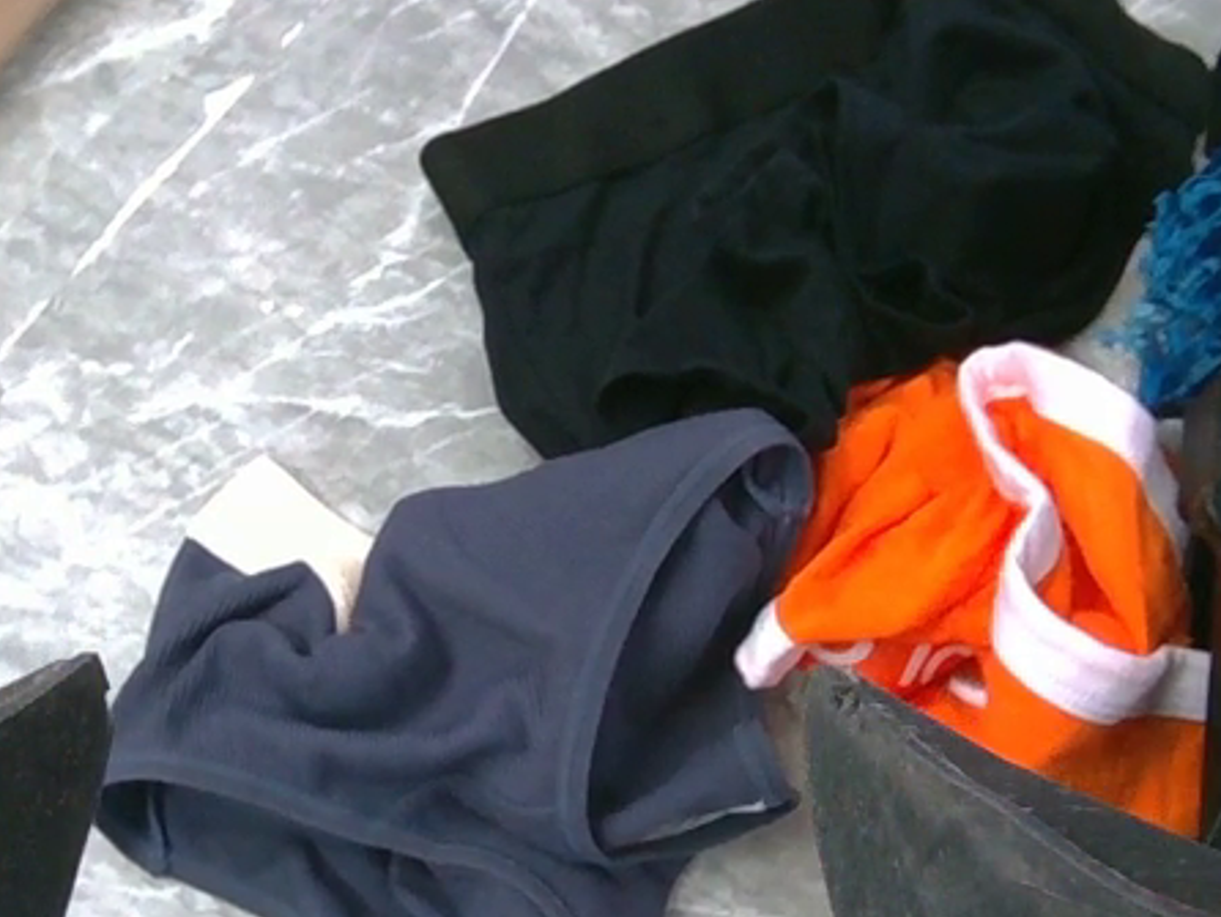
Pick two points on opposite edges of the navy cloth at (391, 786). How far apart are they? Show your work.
Actual size ≈ 19.4 cm
Endpoints: (123, 851), (756, 699)
Size in pixels = √((756 - 123)² + (851 - 699)²) = 651 px
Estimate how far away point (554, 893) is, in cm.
31.9
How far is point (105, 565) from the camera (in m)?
0.394
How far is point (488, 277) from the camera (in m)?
0.398
